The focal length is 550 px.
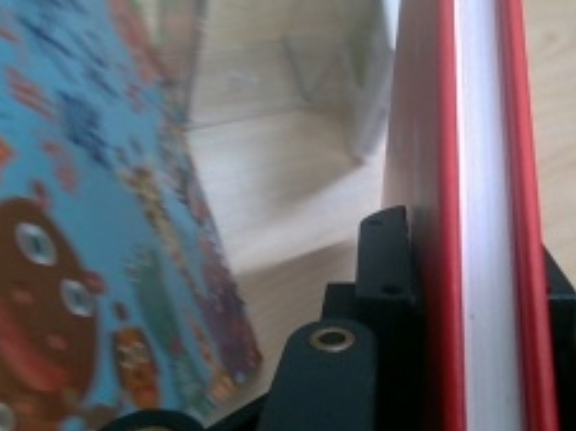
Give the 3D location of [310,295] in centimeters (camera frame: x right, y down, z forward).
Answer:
(1.5, 4.8, 33.4)

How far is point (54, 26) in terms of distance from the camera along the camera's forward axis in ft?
0.63

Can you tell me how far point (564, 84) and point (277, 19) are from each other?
24.4 cm

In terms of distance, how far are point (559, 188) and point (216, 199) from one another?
0.26 metres

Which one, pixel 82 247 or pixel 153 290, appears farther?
pixel 153 290

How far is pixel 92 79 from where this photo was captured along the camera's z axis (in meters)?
0.21

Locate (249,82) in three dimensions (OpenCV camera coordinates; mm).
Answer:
(-22, -83, 361)

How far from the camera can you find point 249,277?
12.91 inches

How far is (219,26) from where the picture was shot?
0.37 m

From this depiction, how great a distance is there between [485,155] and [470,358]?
0.03 metres

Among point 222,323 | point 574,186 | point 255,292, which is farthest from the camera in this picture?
point 574,186

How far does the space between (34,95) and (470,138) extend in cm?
12.5

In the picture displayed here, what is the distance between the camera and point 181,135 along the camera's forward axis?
326mm

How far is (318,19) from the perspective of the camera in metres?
0.39

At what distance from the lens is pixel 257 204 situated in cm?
34.1

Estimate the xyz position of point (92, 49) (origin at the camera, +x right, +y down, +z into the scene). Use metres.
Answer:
(-0.071, -0.062, 0.224)

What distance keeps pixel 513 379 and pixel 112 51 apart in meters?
0.23

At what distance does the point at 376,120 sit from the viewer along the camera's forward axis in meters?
0.32

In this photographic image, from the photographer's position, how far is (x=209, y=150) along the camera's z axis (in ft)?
1.12

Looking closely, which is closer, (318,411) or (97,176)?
(318,411)

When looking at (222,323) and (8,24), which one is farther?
(222,323)

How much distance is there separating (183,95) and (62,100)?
175mm

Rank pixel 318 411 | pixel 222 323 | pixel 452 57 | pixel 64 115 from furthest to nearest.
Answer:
pixel 222 323
pixel 64 115
pixel 452 57
pixel 318 411
